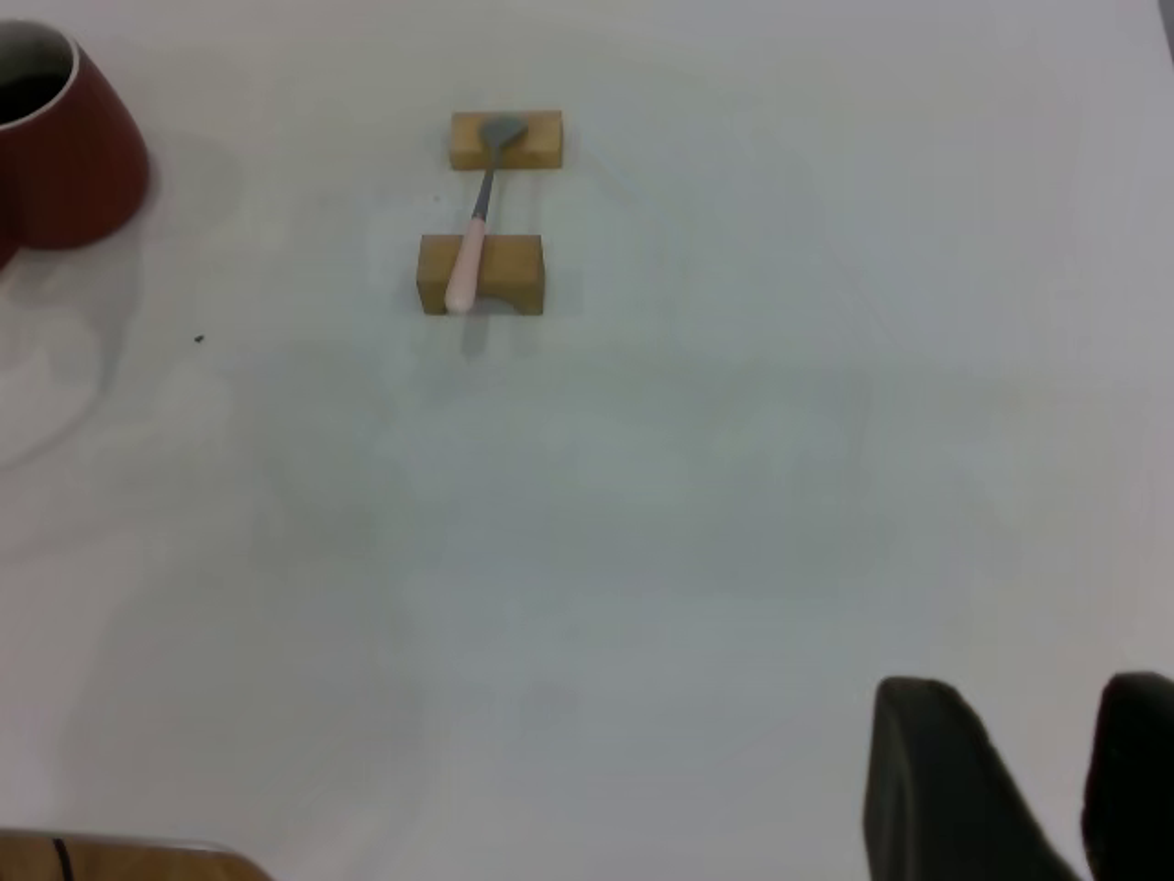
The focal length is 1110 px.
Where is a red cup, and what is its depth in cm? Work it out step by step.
Position in the image: (76, 169)
Edge pixels: (74, 41), (74, 246)
Apparent size = 246 - 41 = 205 px
Physical size ≈ 10.6 cm
Depth = focal length * physical size / apparent size = 1110 * 10.6 / 205 = 57.4 cm
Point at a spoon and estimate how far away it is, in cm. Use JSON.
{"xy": [499, 129], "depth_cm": 60.3}
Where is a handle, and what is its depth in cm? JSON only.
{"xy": [463, 283], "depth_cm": 52.7}
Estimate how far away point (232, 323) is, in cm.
56.9
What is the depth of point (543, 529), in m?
0.509
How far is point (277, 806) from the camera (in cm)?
45.3
